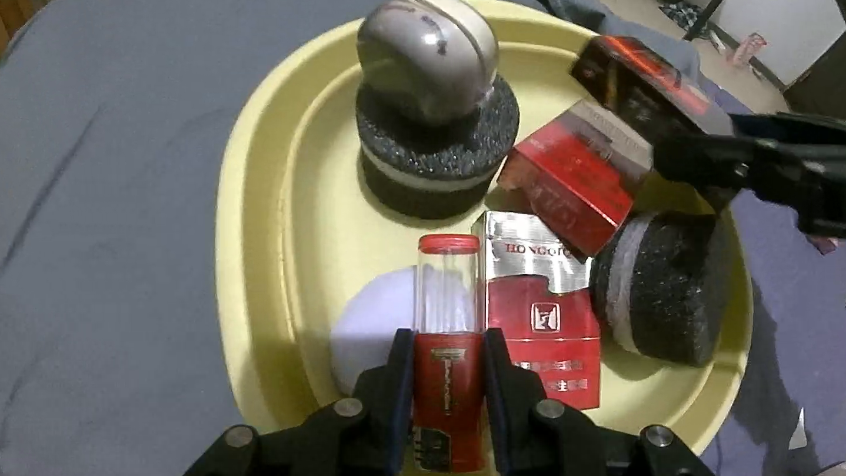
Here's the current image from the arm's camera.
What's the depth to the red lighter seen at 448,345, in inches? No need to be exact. About 4 inches.
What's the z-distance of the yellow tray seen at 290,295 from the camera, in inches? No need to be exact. I'd say 5 inches.
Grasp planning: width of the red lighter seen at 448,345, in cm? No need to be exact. Around 2 centimeters, I'd say.
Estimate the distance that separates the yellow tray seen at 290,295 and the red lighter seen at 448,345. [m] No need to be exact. Roughly 0.06 meters in a straight line.
